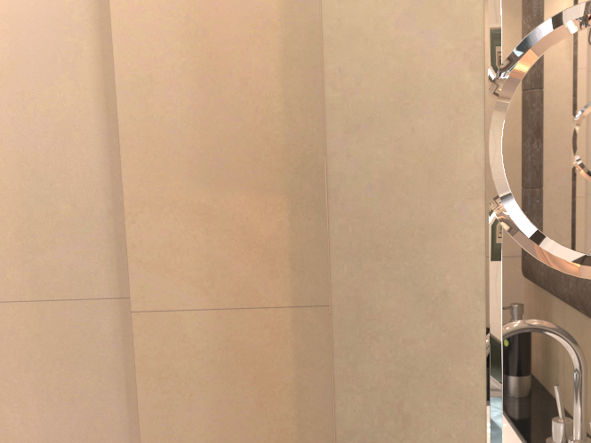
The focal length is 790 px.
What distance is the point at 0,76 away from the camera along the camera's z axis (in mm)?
1583

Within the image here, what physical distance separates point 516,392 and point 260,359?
2.74 ft

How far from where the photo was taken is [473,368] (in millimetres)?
680

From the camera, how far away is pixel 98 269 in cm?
161

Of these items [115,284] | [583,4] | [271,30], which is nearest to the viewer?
[583,4]

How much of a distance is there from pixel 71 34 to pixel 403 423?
117 centimetres

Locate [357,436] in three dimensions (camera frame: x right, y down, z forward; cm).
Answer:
(6, 19, 69)

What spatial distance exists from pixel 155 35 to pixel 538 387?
0.99 metres

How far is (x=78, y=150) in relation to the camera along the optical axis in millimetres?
1590

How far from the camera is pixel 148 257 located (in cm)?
145

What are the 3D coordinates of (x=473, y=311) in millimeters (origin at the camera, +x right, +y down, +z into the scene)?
(153, 77, 676)

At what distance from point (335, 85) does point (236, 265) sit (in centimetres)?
82

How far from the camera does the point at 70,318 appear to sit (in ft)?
5.32

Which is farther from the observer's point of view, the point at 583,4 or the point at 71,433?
the point at 71,433

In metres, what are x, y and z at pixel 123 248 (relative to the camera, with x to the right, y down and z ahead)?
(-0.35, 0.05, 1.61)

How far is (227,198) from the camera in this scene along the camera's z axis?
1.44 m

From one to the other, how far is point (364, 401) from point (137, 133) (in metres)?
0.88

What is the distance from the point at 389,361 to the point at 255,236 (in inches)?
30.8

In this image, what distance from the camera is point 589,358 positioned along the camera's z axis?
0.67 meters

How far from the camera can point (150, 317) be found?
4.80 ft

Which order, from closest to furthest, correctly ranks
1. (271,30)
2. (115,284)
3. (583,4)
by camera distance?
1. (583,4)
2. (271,30)
3. (115,284)

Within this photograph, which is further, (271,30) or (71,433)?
(71,433)

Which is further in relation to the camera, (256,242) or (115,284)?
(115,284)
